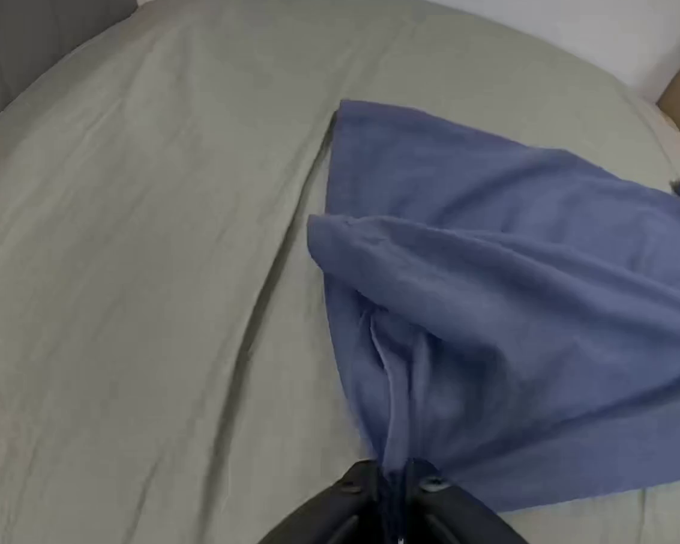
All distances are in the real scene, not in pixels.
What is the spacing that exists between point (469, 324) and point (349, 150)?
0.159m

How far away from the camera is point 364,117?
0.875 ft

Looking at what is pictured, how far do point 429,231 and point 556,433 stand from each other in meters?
0.128

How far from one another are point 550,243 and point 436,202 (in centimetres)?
8.1

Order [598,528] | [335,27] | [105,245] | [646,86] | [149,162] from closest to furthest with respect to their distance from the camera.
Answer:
[598,528], [105,245], [149,162], [335,27], [646,86]

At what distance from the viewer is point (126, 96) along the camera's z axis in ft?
0.998

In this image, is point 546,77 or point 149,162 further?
point 546,77

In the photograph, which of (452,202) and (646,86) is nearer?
(452,202)

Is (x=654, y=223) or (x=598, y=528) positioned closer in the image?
(x=598, y=528)

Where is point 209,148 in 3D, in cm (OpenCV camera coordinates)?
(-10.2, -9.7, 24.6)

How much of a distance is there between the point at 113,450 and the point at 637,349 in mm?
312

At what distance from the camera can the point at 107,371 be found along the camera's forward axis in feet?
0.489

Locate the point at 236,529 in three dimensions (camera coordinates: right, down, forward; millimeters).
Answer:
(-49, 107, 115)

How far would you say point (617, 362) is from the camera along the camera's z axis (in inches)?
6.15

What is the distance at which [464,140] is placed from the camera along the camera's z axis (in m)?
0.260

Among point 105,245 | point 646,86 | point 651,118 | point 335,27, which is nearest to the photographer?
point 105,245

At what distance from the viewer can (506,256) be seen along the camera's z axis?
172 millimetres

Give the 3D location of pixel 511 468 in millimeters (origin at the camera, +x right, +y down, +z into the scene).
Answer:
(81, 93, 130)

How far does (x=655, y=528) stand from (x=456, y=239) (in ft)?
0.754

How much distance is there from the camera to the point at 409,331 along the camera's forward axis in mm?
159

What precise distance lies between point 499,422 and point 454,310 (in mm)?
58

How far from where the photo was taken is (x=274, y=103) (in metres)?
0.287

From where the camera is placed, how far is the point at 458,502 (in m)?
0.066
